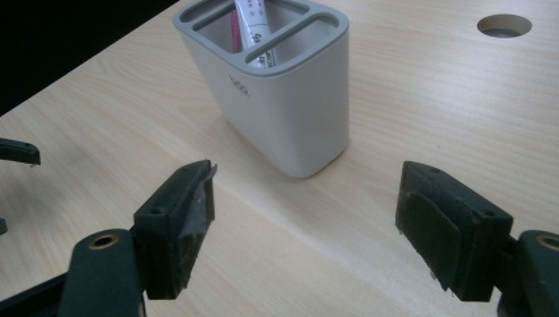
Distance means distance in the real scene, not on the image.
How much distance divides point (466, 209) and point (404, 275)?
0.447ft

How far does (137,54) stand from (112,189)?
0.28 metres

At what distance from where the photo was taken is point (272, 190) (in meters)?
0.25

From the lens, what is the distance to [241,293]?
0.656ft

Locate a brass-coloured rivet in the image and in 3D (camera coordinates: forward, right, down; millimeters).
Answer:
(103, 241), at (66, -40, 19)

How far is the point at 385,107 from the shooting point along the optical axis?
0.910 feet

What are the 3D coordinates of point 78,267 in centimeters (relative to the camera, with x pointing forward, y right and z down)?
(5.6, -4.0, 2.1)

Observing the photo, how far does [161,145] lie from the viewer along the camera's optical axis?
315mm

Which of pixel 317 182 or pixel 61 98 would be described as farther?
pixel 61 98

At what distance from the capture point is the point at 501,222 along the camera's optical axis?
0.07 meters

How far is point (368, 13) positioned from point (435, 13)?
0.272ft

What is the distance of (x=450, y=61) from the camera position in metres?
0.30

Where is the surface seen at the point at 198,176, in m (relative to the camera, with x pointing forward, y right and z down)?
(0.090, -0.025, 0.005)

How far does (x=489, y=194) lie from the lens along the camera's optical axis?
0.20m

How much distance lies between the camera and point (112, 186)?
0.29 m

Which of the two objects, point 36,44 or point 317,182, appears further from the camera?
point 36,44

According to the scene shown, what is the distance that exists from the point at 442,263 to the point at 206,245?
0.19 meters

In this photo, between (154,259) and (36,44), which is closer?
(154,259)
